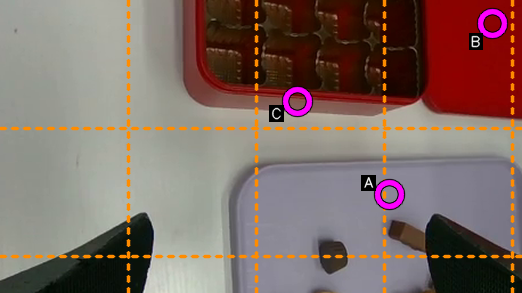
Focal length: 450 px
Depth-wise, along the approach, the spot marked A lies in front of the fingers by 16cm.
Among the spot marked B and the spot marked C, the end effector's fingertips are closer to the spot marked C.
